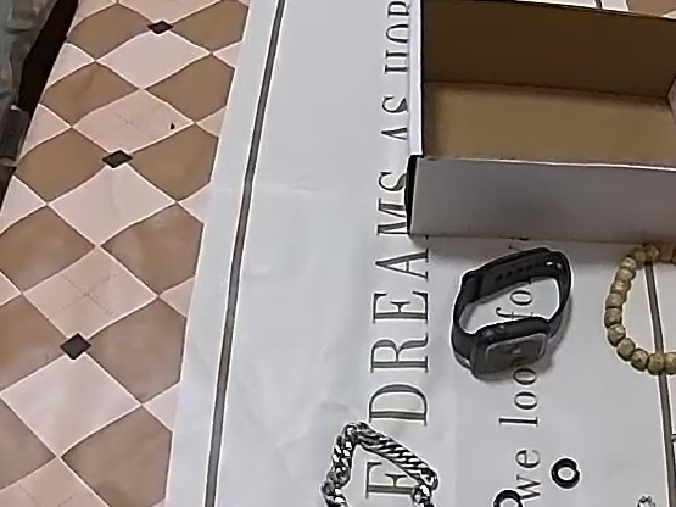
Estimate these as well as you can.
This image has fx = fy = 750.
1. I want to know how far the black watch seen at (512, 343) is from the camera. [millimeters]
347 millimeters
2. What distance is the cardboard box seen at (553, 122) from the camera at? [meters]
0.436 meters
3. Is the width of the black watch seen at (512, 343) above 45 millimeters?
Yes
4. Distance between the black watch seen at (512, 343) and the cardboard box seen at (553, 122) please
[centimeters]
16.7 centimeters
